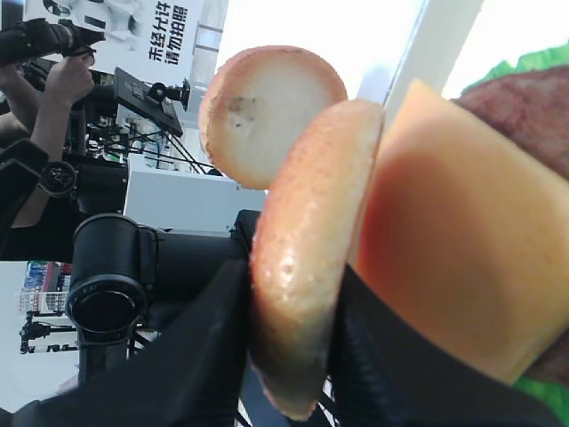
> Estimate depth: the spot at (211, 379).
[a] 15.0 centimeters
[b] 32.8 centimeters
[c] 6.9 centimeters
c
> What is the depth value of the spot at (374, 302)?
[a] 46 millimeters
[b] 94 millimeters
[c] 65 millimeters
b
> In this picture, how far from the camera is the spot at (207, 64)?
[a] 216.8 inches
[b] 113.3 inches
b
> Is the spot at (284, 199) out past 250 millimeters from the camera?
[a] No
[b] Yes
a
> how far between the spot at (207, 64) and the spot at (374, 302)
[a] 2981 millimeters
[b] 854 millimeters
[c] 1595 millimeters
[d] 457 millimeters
a
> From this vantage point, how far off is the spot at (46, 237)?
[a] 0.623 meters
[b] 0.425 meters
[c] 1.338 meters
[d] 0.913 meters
d
